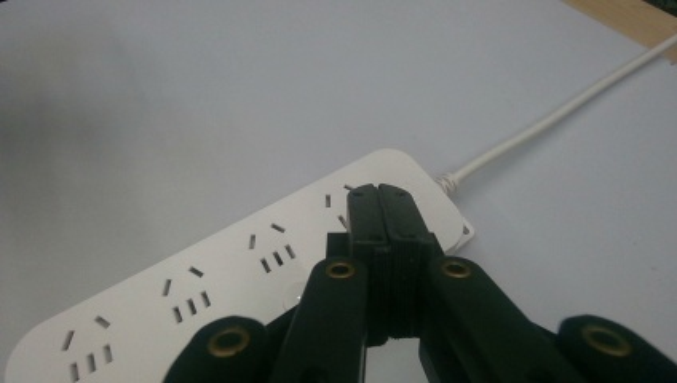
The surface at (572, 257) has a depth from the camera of 19 cm.
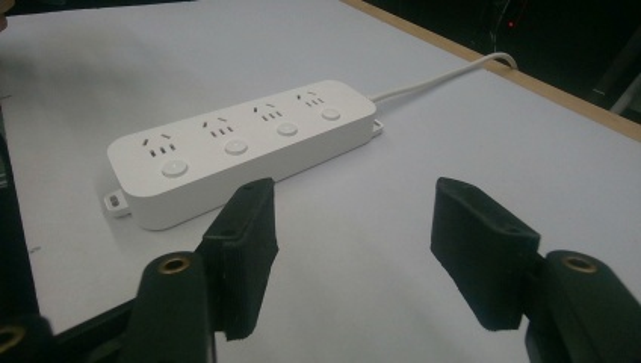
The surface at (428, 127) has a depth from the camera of 33 cm.
